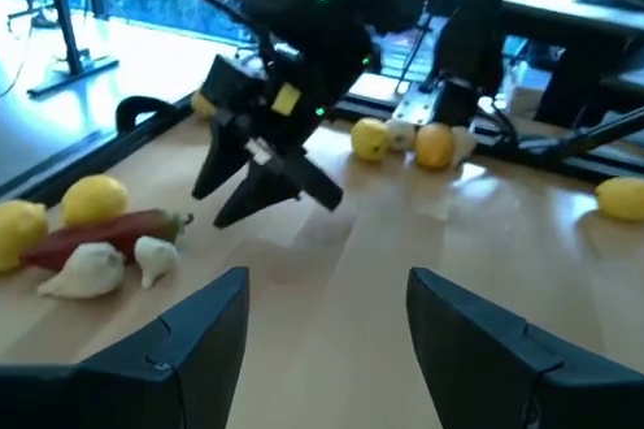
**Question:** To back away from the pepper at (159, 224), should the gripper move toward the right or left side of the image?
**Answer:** right

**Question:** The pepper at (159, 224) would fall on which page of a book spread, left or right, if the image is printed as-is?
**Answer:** left

